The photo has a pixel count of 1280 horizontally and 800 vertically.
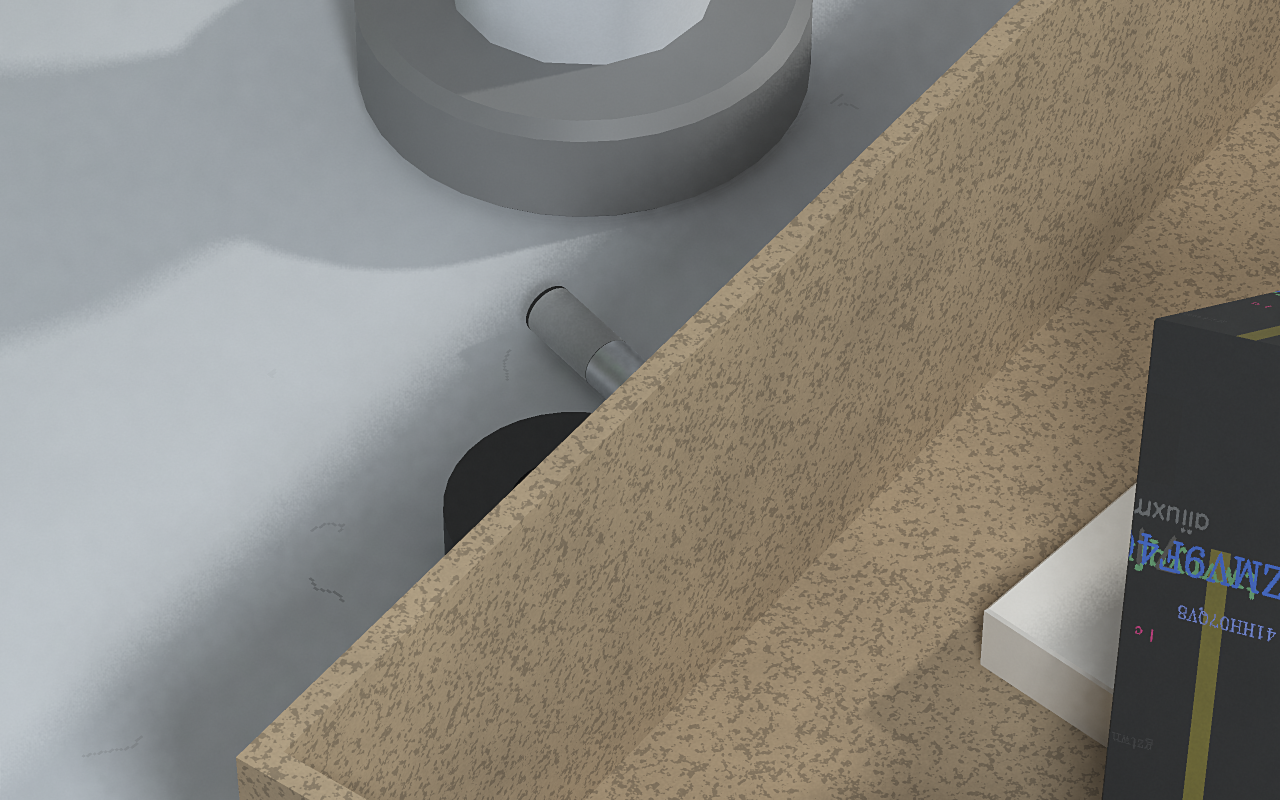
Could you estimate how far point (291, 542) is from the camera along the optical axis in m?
1.305

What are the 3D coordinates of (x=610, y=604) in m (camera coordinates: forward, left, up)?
(1.204, 0.007, -0.048)

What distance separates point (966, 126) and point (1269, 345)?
0.161m

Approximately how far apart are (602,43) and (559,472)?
0.809ft

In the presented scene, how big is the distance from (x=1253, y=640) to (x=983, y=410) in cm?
21.6

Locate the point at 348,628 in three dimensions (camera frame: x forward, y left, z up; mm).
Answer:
(1284, 73, -57)

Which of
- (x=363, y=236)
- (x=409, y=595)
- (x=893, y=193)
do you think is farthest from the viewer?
(x=363, y=236)

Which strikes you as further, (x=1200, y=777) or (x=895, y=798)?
(x=895, y=798)

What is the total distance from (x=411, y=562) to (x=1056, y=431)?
0.560 feet

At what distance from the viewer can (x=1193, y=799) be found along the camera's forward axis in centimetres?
114.3

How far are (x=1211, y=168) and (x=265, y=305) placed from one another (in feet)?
0.852

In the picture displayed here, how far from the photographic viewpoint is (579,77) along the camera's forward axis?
4.517ft

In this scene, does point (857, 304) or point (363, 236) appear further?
point (363, 236)

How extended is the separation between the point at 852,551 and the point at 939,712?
0.188ft

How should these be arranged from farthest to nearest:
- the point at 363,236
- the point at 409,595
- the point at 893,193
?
the point at 363,236, the point at 893,193, the point at 409,595

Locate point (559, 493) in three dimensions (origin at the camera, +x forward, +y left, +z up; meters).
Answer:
(1.155, 0.018, -0.021)

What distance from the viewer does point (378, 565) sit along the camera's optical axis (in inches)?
51.14

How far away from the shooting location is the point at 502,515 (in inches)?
45.11

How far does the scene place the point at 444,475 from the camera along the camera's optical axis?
1.321 m

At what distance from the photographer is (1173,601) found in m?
1.139

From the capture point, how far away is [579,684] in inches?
47.59

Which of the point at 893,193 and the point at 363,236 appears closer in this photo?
the point at 893,193

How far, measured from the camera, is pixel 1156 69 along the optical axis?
52.93 inches
